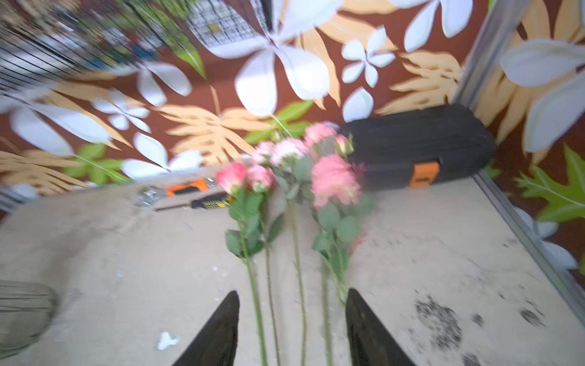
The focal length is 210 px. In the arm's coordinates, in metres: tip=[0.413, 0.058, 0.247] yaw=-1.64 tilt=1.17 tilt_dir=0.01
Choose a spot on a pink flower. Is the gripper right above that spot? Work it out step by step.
Pink flower: pixel (334, 177)
Going straight down, the gripper lands at: (324, 344)
Gap right in the image ≈ 0.038 m
Gap up in the image ≈ 0.190 m
Image right, in the arm's axes = (cos(yaw), sin(yaw)) = (cos(-1.64), sin(-1.64)) = (-0.069, -0.998)
Image up, in the arm's axes = (-sin(yaw), cos(yaw)) = (0.998, -0.069)
Move = gap right × image right + gap up × image up = 0.038 × (-0.069, -0.998) + 0.190 × (0.998, -0.069) = (0.187, -0.051) m
Target = tip + move = (0.413, 0.058) + (0.187, -0.051) = (0.600, 0.007) m
Distance to move = √(0.187² + (-0.051)²) = 0.194 m
Lined up (within 0.02 m)? 0.194 ≥ 0.02, so no
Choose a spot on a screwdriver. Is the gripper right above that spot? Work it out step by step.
Screwdriver: pixel (214, 201)
Going straight down, the gripper lands at: (324, 344)
Gap right in the image ≈ -0.203 m
Gap up in the image ≈ 0.220 m
Image right, in the arm's axes = (cos(yaw), sin(yaw)) = (cos(-1.64), sin(-1.64)) = (-0.069, -0.998)
Image up, in the arm's axes = (-sin(yaw), cos(yaw)) = (0.998, -0.069)
Move = gap right × image right + gap up × image up = -0.203 × (-0.069, -0.998) + 0.220 × (0.998, -0.069) = (0.234, 0.187) m
Target = tip + move = (0.413, 0.058) + (0.234, 0.187) = (0.647, 0.245) m
Distance to move = √(0.234² + 0.187²) = 0.300 m
Lined up (within 0.02 m)? 0.300 ≥ 0.02, so no
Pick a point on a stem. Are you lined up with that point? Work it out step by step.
Stem: pixel (291, 205)
Going straight down, the gripper lands at: (324, 344)
Gap right in the image ≈ -0.046 m
Gap up in the image ≈ 0.209 m
Image right, in the arm's axes = (cos(yaw), sin(yaw)) = (cos(-1.64), sin(-1.64)) = (-0.069, -0.998)
Image up, in the arm's axes = (-sin(yaw), cos(yaw)) = (0.998, -0.069)
Move = gap right × image right + gap up × image up = -0.046 × (-0.069, -0.998) + 0.209 × (0.998, -0.069) = (0.212, 0.031) m
Target = tip + move = (0.413, 0.058) + (0.212, 0.031) = (0.625, 0.089) m
Distance to move = √(0.212² + 0.031²) = 0.214 m
Lined up (within 0.02 m)? 0.214 ≥ 0.02, so no
